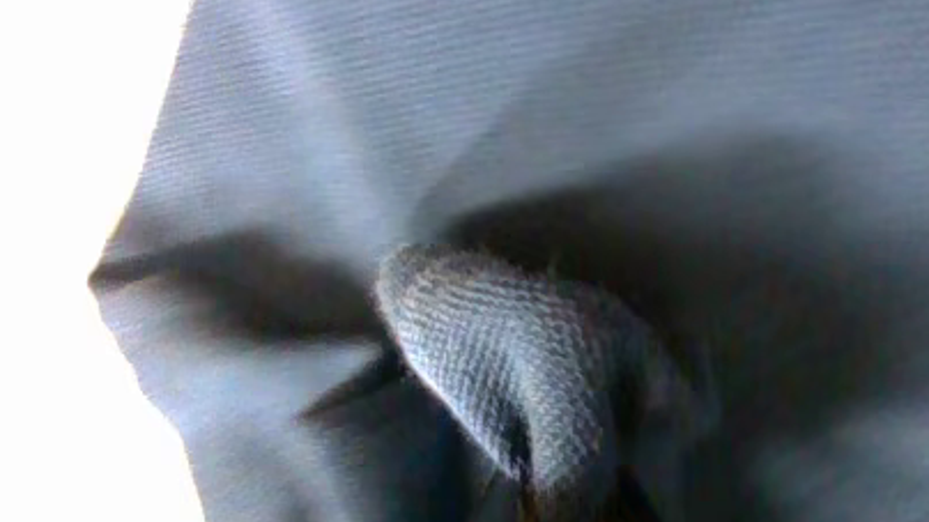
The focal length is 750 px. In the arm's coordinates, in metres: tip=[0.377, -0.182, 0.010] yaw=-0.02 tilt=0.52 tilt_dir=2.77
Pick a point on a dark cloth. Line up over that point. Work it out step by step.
Dark cloth: pixel (838, 70)
Where the gripper would land: (575, 487)
Error right in the picture ≈ 0.025 m
Error up in the picture ≈ 0.052 m
Picture right, in the arm's axes = (cos(yaw), sin(yaw)) = (cos(-0.02), sin(-0.02)) = (1.000, -0.020)
Picture up, in the arm's axes = (-sin(yaw), cos(yaw)) = (0.020, 1.000)
Move = error right × picture right + error up × picture up = 0.025 × (1.000, -0.020) + 0.052 × (0.020, 1.000) = (0.026, 0.051) m
New position = tip + move = (0.377, -0.182) + (0.026, 0.051) = (0.403, -0.131) m
Length of the move = √(0.026² + 0.051²) = 0.057 m
Lined up already (within 0.02 m)? 0.057 ≥ 0.02, so no
